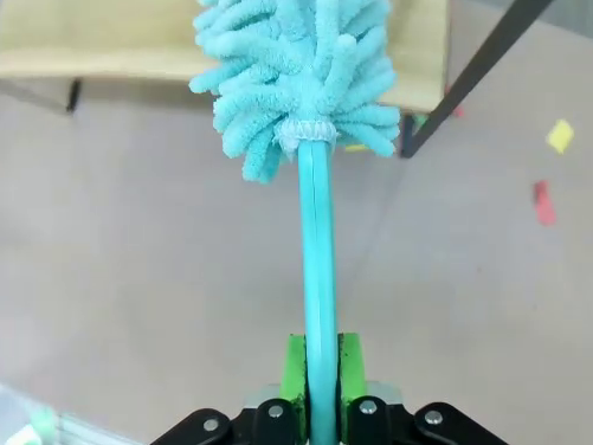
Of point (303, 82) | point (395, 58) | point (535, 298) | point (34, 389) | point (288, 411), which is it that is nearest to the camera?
point (288, 411)

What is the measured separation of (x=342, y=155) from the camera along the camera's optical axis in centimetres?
43.7

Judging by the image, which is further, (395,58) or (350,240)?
(350,240)

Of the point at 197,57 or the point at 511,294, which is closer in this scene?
the point at 197,57

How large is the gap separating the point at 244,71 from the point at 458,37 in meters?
0.390

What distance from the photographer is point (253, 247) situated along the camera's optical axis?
17.56 inches

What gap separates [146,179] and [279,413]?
404 mm

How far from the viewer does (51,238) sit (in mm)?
468

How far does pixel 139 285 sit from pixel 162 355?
0.278ft

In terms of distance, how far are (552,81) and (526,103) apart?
0.165 feet

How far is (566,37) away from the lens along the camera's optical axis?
16.23 inches

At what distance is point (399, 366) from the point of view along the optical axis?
0.433 metres

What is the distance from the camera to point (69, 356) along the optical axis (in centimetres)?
46.8

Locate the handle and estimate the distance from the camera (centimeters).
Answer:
[315,284], 12.2 centimeters

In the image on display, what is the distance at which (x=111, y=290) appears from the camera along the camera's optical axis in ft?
1.514

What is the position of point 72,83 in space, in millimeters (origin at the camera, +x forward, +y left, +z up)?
(465, 280, 176)

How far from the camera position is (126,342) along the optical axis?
461 mm

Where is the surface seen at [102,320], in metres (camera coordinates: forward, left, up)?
(0.463, 0.232, -0.115)
